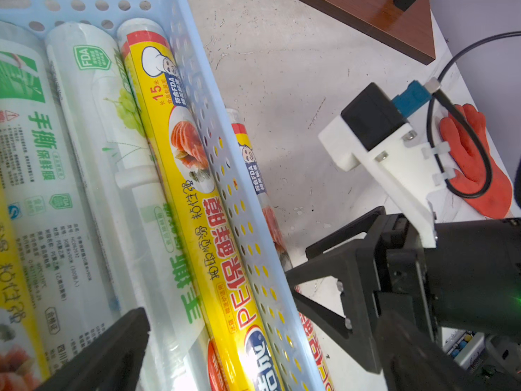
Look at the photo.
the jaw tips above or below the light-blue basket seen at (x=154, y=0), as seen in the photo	Below
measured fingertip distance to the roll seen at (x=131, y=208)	12 cm
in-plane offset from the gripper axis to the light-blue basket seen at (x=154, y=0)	Left by 9 cm, up by 13 cm
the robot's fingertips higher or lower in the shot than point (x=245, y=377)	Higher
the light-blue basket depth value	18 cm
